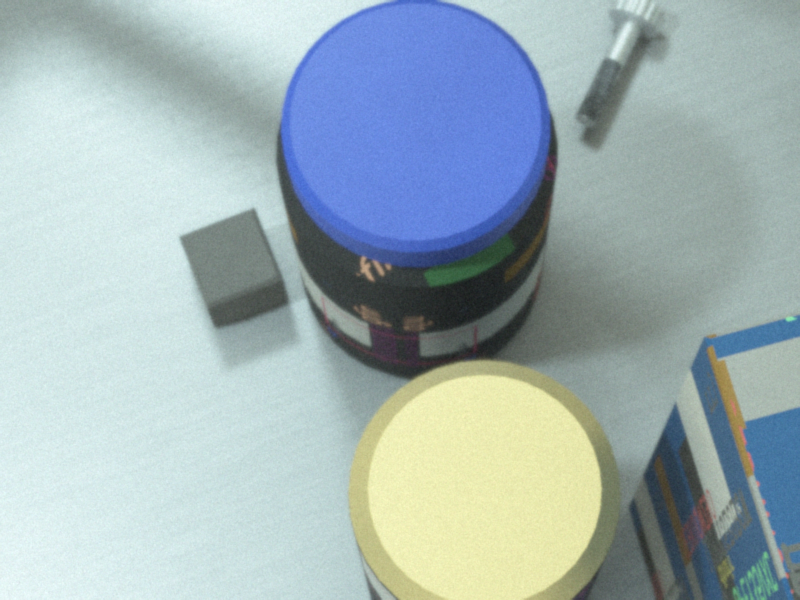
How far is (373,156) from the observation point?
0.466m

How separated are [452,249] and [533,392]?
0.048 meters

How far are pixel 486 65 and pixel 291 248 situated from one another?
0.123 m

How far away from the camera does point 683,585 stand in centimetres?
49.7

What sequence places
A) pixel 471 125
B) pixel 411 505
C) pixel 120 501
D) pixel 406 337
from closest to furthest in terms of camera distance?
pixel 411 505 < pixel 471 125 < pixel 406 337 < pixel 120 501

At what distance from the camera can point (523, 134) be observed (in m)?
0.466

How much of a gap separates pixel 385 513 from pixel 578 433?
41 millimetres

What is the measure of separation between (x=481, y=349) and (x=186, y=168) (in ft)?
0.320

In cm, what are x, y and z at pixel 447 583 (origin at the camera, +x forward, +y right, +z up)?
(41.9, 0.9, -5.4)

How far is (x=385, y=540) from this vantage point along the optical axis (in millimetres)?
422

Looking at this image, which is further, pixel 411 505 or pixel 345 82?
pixel 345 82

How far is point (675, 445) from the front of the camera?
0.455 metres

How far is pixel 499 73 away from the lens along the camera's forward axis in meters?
0.470

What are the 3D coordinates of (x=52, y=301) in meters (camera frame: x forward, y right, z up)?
(0.575, -0.091, 0.000)

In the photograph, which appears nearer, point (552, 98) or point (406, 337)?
point (406, 337)

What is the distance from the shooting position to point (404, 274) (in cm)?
47.7

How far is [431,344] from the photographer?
528mm
